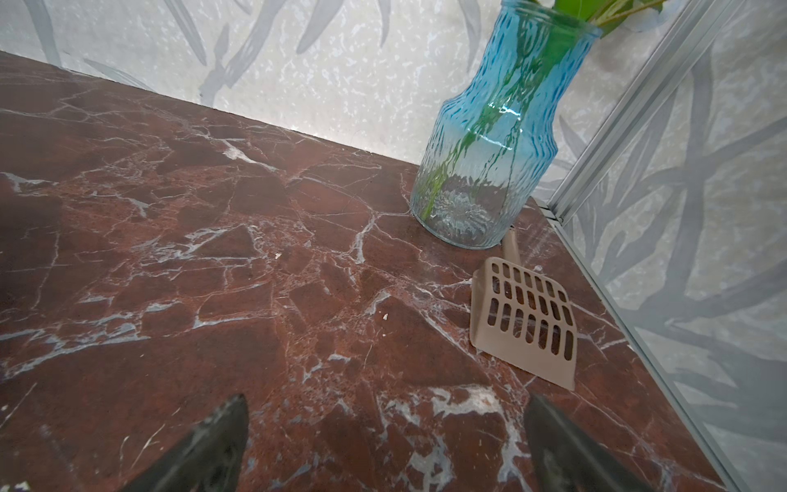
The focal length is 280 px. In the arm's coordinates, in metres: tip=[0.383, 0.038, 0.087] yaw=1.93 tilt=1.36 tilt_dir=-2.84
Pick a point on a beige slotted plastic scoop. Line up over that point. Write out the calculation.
Beige slotted plastic scoop: pixel (523, 329)
Where the gripper would land: (351, 475)
Offset right in the image ≈ 0.130 m
Offset up in the image ≈ 0.094 m
Image right, in the arm's axes = (cos(yaw), sin(yaw)) = (cos(1.93), sin(1.93)) = (-0.352, 0.936)
Image up, in the arm's axes = (-sin(yaw), cos(yaw)) = (-0.936, -0.352)
Move = offset right × image right + offset up × image up = 0.130 × (-0.352, 0.936) + 0.094 × (-0.936, -0.352) = (-0.134, 0.089) m
Goal = tip + move = (0.383, 0.038) + (-0.134, 0.089) = (0.249, 0.127) m
Length of the move = √((-0.134)² + 0.089²) = 0.161 m
Lined up to begin with (within 0.02 m)? 0.161 ≥ 0.02, so no
